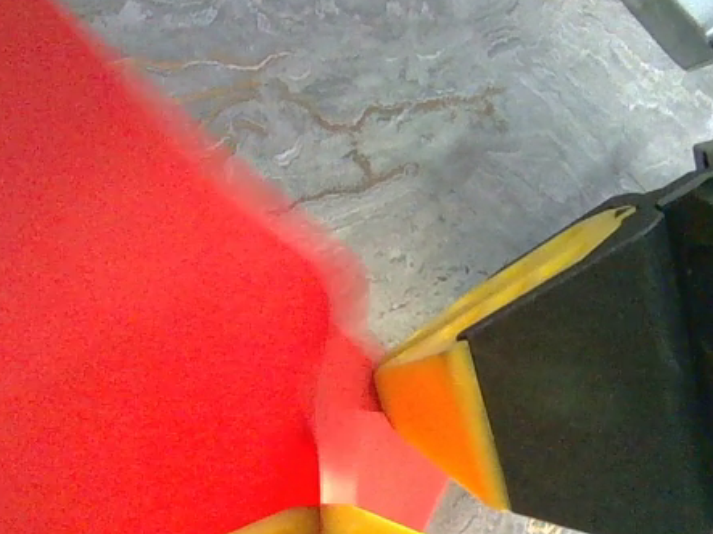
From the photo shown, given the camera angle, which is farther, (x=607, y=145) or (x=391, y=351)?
(x=607, y=145)

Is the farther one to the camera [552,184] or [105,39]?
[552,184]

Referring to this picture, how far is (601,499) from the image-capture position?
11.2 cm

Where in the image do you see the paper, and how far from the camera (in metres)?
(28,320), 0.111 metres

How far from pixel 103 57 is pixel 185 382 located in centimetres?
6.9

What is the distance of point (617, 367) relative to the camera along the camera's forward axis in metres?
0.10

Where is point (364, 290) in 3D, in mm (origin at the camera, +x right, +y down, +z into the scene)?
(2, 6, 155)

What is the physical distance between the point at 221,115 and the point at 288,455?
0.253 feet

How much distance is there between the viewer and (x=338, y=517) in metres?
0.08

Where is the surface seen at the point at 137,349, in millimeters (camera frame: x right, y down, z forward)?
(-43, 16, 121)

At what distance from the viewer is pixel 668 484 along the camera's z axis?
0.11 metres

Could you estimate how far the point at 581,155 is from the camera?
8.41 inches

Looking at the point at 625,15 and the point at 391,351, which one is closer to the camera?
the point at 391,351

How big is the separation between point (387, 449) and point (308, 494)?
0.077 feet

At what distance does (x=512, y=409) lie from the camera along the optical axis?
114 mm

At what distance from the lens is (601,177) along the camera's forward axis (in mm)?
217

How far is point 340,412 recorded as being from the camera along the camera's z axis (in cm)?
14.4

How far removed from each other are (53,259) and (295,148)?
62mm
